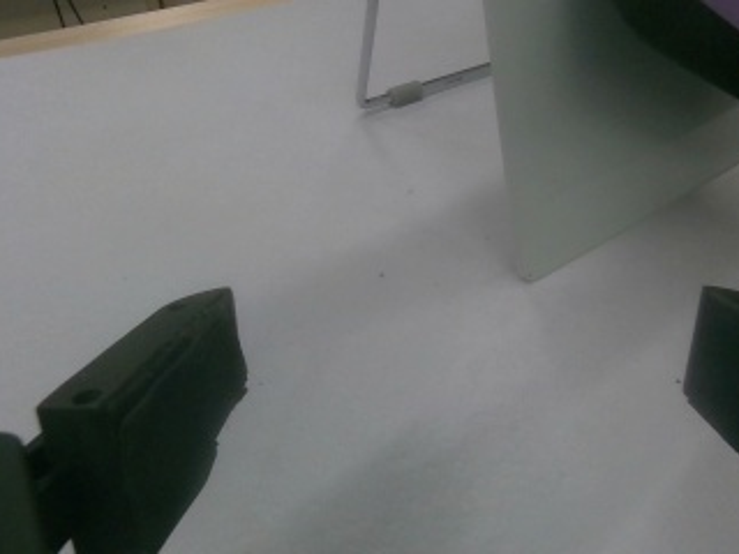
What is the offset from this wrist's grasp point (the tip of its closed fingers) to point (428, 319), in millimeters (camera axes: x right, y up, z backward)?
(1, -7, -62)

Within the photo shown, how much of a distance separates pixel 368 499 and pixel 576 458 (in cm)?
5.9

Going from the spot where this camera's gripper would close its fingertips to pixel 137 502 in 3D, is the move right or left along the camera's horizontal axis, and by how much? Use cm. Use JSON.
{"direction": "left", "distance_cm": 4.7}

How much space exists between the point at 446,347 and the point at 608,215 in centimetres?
8.8

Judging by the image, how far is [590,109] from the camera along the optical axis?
0.169 m

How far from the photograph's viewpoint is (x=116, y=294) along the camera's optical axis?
19.1 centimetres

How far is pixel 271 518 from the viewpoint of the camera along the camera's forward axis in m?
0.133

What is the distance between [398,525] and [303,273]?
0.321 feet

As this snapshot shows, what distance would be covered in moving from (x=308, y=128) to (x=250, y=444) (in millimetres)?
175

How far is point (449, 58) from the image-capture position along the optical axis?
0.315m

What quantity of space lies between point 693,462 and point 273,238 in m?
0.165

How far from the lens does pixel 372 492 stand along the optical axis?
0.135m

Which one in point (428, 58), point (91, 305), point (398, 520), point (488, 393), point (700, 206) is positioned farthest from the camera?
point (428, 58)

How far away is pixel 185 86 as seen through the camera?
305 millimetres

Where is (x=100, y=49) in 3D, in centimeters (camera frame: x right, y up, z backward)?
(-17.6, 14.9, -34.4)

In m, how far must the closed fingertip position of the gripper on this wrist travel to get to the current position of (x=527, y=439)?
0.056

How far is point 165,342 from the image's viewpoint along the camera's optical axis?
0.071 meters

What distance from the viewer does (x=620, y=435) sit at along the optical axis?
141mm

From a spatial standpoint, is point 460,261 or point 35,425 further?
point 460,261

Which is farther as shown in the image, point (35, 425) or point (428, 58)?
point (428, 58)

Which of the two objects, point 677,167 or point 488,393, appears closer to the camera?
point 488,393

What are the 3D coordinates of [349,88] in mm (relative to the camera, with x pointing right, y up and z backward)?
(-11, 111, -297)

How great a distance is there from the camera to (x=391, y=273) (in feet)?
0.627

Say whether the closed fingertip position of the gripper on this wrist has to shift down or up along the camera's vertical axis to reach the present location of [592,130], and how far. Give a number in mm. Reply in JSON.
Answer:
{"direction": "up", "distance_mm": 60}

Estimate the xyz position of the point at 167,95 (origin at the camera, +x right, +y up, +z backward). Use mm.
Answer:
(-115, 104, -299)

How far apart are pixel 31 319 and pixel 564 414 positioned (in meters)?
0.182

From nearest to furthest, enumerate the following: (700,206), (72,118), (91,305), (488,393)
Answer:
(488,393) → (91,305) → (700,206) → (72,118)
